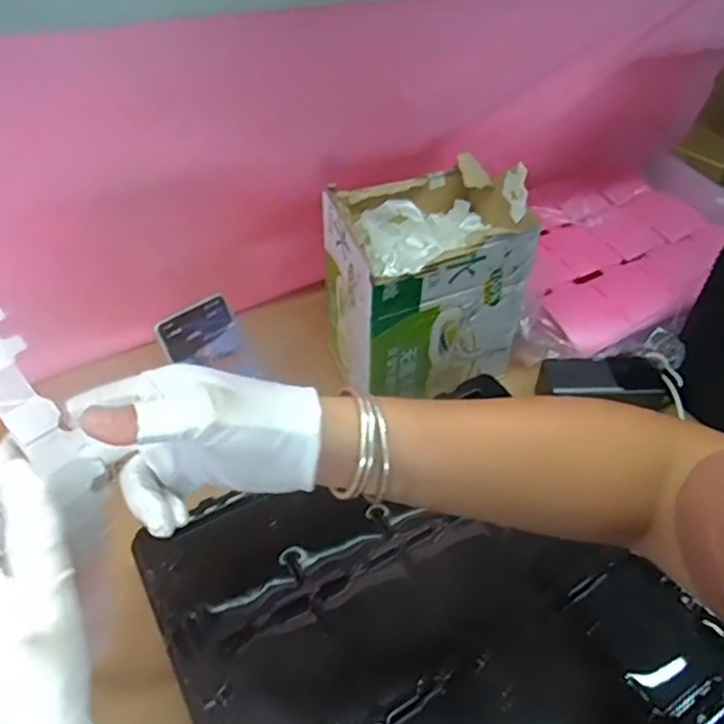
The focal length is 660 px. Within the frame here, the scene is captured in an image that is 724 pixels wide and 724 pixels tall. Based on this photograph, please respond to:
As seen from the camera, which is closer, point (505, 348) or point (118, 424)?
point (118, 424)

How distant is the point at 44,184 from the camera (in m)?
0.704

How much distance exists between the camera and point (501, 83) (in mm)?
964

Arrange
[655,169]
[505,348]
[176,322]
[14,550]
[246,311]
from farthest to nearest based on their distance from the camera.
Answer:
[655,169] → [246,311] → [505,348] → [176,322] → [14,550]

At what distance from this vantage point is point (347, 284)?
2.159 feet

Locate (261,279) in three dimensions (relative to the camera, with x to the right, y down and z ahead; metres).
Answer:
(-0.126, -0.105, 0.829)

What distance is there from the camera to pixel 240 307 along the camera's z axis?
0.829m

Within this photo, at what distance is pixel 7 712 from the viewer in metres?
0.297

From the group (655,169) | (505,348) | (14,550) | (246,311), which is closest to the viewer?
(14,550)

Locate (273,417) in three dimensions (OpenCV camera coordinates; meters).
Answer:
(-0.046, 0.028, 0.351)

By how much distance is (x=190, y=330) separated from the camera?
0.652 m

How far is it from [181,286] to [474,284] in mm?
360

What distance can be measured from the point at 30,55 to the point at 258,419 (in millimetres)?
516

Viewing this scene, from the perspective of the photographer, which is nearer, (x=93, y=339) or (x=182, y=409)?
(x=182, y=409)

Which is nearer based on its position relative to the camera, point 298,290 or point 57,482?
point 57,482

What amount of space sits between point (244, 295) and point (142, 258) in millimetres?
128

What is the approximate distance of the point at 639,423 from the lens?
15.61 inches

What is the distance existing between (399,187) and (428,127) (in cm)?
37.5

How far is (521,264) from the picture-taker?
661mm

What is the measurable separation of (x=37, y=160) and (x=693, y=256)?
0.804 metres

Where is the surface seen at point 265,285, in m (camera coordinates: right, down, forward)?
(-0.121, -0.098, 0.832)

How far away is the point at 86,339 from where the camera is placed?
0.772m

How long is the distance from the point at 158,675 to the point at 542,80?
0.899 metres
